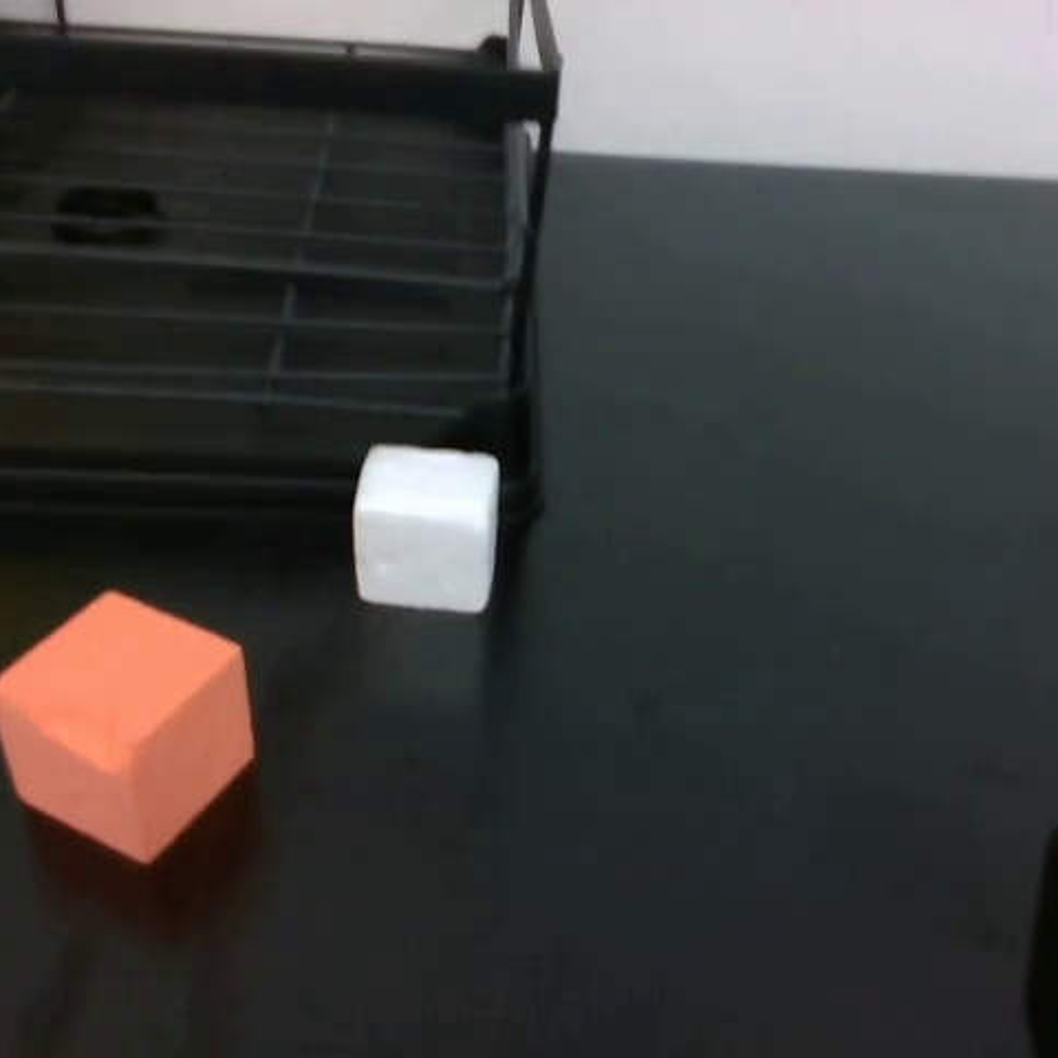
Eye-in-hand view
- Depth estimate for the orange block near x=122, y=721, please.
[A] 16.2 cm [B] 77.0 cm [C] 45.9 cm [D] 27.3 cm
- D
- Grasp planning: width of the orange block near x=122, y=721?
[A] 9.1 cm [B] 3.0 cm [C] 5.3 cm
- C
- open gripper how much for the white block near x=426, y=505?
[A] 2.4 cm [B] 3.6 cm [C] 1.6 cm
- B
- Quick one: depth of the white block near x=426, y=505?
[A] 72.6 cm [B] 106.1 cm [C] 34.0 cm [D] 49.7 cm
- C
